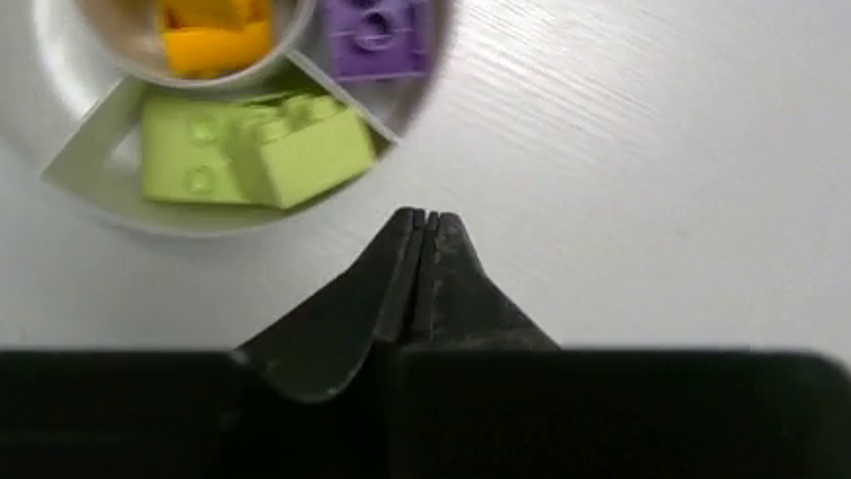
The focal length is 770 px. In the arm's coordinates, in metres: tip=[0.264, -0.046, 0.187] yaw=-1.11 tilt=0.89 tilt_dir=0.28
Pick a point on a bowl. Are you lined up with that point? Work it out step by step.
Bowl: pixel (55, 65)
Where the gripper would land if lowered straight down: (354, 172)
Gap right in the picture ≈ -0.110 m
Gap up in the picture ≈ 0.042 m
Picture right, in the arm's axes = (cos(yaw), sin(yaw)) = (cos(-1.11), sin(-1.11)) = (0.445, -0.896)
Picture up, in the arm's axes = (-sin(yaw), cos(yaw)) = (0.896, 0.445)
Move = gap right * picture right + gap up * picture up = -0.110 * (0.445, -0.896) + 0.042 * (0.896, 0.445) = (-0.011, 0.117) m
Target = tip + move = (0.264, -0.046) + (-0.011, 0.117) = (0.253, 0.071) m
Length of the move = sqrt((-0.011)^2 + 0.117^2) = 0.118 m
Lined up (within 0.02 m)? 0.118 >= 0.02, so no
